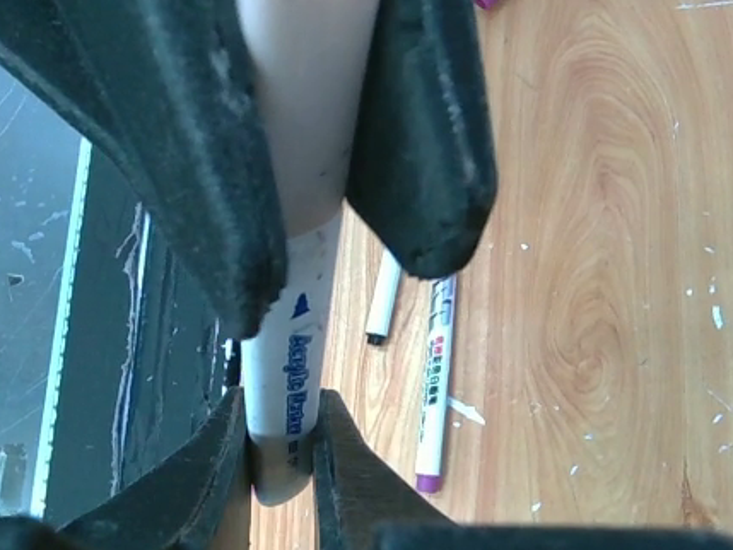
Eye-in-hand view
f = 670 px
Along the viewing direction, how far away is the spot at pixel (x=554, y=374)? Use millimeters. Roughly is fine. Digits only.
277
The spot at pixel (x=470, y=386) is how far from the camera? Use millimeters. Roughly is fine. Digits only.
288
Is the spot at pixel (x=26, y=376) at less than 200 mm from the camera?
no
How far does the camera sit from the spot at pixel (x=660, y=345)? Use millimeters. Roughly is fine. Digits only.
265
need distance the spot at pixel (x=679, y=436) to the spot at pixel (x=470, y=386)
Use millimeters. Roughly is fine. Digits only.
81
